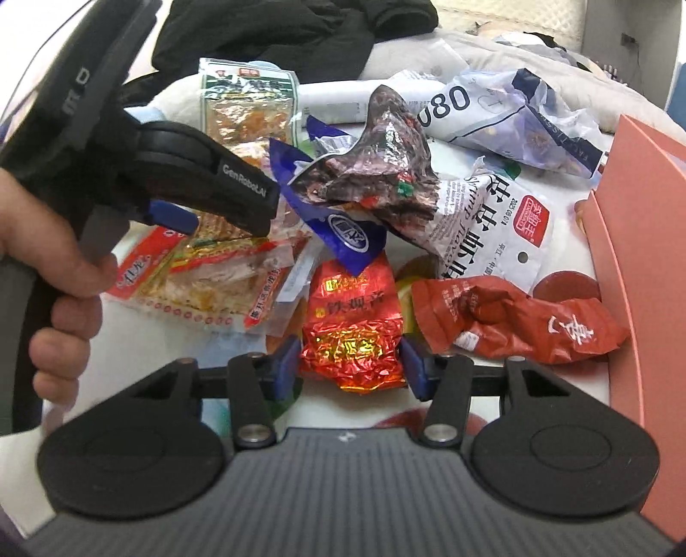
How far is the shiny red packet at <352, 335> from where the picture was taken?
13.9 centimetres
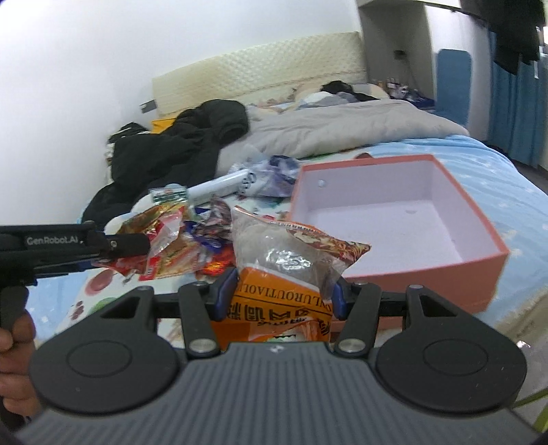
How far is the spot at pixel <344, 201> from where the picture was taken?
58.3 centimetres
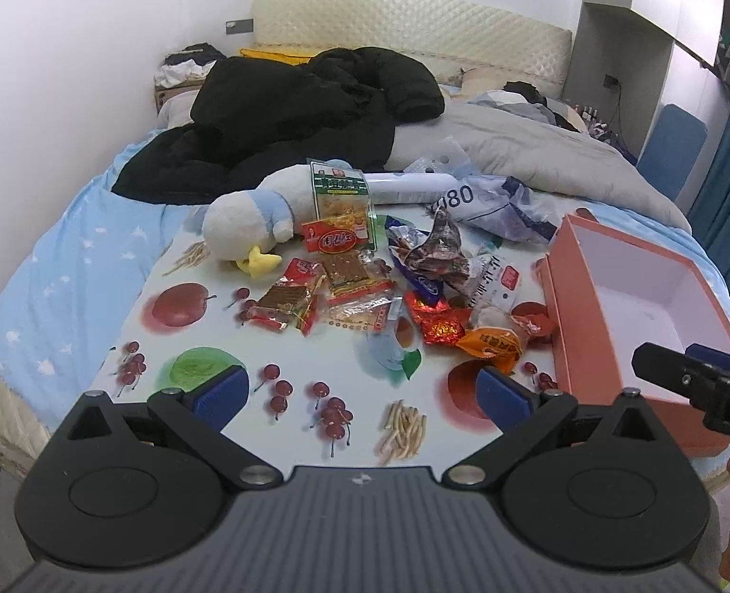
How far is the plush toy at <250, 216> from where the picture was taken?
44.2 centimetres
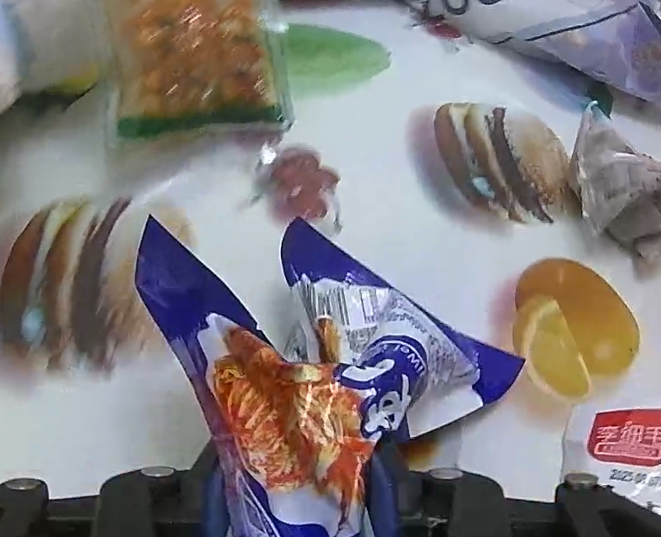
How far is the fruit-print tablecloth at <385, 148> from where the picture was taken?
31.8 centimetres
